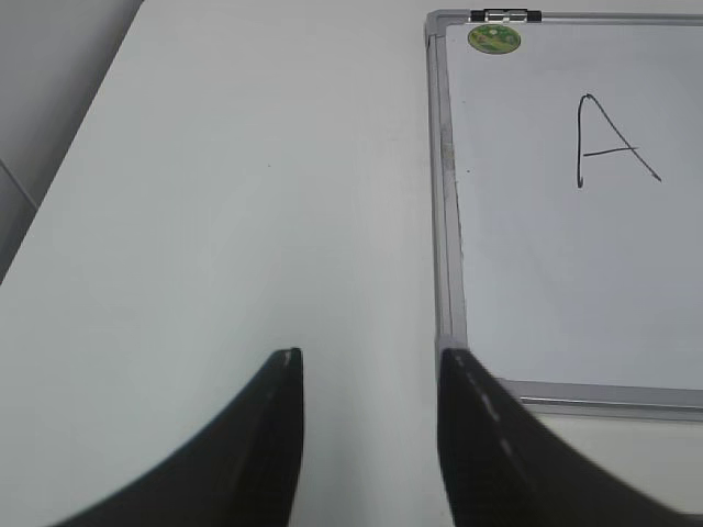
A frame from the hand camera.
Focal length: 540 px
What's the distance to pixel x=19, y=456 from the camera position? The depth is 34.8 centimetres.
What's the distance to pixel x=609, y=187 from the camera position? The depth is 47.6 centimetres.
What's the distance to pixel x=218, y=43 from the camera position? The depth is 63.9 centimetres.
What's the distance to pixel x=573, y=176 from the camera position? The depth is 48.6 centimetres.
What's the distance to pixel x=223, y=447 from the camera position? The depth is 7.9 centimetres.
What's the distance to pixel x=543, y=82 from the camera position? The depth is 57.1 centimetres.
